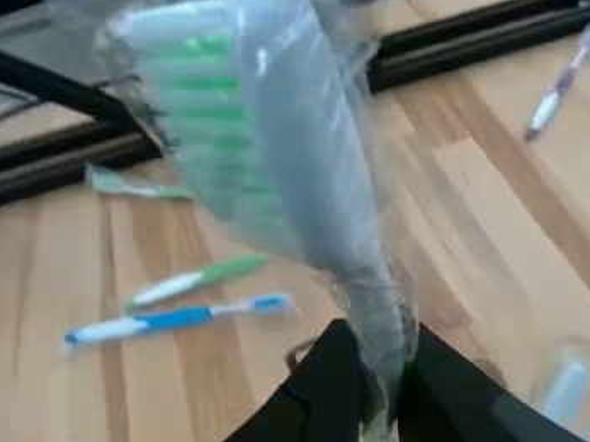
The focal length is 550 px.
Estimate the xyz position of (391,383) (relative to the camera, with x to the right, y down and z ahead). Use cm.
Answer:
(1.6, 2.7, 8.8)

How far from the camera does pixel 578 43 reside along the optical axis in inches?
23.64

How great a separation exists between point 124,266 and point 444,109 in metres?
0.346

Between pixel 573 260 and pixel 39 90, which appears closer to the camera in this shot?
pixel 573 260

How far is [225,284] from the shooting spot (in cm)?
45.8

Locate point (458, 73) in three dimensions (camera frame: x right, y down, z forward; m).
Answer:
(0.178, -0.159, 0.598)

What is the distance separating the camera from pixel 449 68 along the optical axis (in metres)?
0.603

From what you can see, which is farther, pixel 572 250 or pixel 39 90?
pixel 39 90

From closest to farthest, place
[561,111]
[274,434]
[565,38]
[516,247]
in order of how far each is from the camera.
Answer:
1. [274,434]
2. [516,247]
3. [561,111]
4. [565,38]

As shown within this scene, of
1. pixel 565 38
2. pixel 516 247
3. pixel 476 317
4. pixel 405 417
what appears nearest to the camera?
pixel 405 417

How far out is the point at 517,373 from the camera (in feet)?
1.209

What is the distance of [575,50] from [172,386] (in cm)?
53.3

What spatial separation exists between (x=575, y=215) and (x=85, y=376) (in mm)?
414

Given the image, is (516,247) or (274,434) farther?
(516,247)

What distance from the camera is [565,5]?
24.82 inches

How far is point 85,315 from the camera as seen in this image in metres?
0.462

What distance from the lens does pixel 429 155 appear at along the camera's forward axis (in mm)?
522

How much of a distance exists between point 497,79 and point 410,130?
12.0 cm

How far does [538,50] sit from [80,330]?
54.2cm

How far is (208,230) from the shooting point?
1.653 ft

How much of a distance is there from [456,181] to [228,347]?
24.9cm

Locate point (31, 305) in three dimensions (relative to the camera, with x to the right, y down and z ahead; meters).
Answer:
(-0.224, 0.072, 0.479)

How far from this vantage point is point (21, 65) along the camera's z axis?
486 mm
